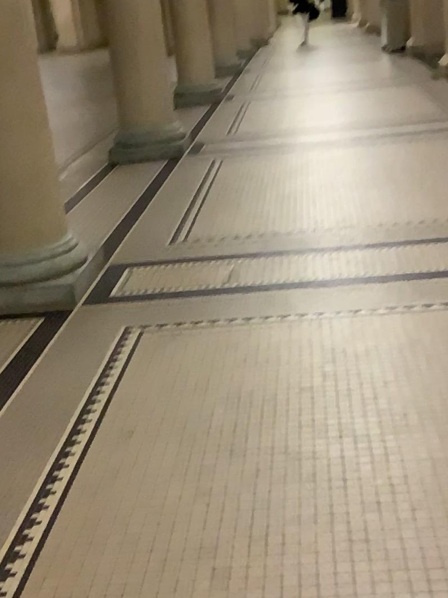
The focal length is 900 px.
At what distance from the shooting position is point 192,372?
138 inches

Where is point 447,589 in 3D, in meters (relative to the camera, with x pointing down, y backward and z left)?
(0.68, -2.13, -0.52)

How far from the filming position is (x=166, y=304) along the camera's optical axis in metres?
4.32

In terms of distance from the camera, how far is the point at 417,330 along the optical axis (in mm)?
3704

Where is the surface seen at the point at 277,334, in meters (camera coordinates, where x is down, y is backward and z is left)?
(0.15, -3.82, -0.23)

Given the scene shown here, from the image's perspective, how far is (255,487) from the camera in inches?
105

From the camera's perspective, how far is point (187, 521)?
8.34 ft

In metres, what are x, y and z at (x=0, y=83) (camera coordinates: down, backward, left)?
(-1.03, -4.32, 1.07)

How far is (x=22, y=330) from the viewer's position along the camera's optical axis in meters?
4.22

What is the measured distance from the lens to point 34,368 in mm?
3731

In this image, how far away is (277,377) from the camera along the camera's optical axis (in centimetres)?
341

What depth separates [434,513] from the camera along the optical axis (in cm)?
243
